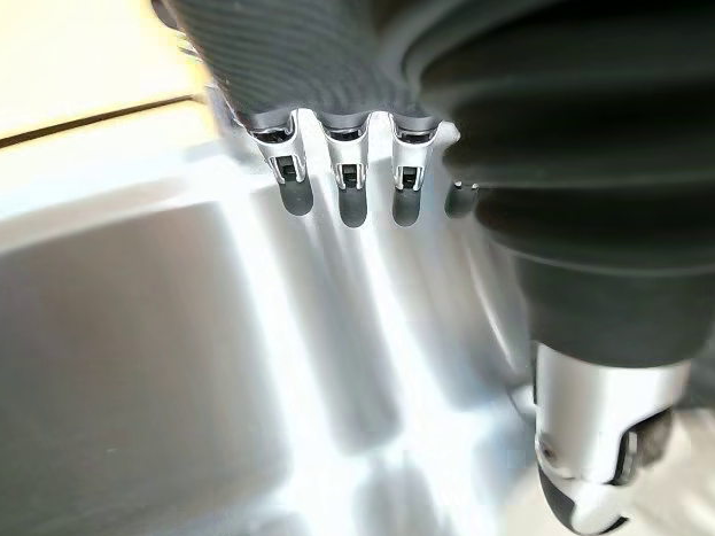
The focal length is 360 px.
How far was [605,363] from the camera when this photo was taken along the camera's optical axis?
2.55 inches

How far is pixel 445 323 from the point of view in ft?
0.711

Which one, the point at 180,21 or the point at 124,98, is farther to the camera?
the point at 124,98

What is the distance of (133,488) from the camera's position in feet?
0.617

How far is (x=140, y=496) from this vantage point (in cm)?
18.8

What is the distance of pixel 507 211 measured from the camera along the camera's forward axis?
2.38 inches

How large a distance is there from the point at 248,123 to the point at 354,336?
13.4cm

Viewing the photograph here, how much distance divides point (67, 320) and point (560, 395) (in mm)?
221

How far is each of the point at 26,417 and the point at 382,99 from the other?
0.229 metres

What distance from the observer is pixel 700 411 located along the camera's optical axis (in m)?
0.127

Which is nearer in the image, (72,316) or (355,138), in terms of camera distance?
(355,138)

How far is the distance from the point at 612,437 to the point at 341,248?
0.510 feet

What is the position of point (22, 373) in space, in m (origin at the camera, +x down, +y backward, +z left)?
(0.053, -0.182, 0.168)

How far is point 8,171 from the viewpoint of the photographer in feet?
0.606

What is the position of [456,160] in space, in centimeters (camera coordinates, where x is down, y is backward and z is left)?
(-1.9, -6.4, -1.7)

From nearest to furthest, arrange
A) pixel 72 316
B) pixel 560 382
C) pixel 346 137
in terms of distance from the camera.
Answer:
1. pixel 560 382
2. pixel 346 137
3. pixel 72 316

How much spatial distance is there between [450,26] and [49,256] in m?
0.216

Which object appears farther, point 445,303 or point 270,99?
point 445,303

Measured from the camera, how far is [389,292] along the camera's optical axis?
0.212 metres

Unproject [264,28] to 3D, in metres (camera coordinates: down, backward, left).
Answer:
(-0.041, -0.064, 0.016)

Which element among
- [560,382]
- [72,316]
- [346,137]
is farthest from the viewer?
[72,316]

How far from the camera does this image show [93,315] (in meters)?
0.188

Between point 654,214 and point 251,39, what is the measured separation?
69 millimetres
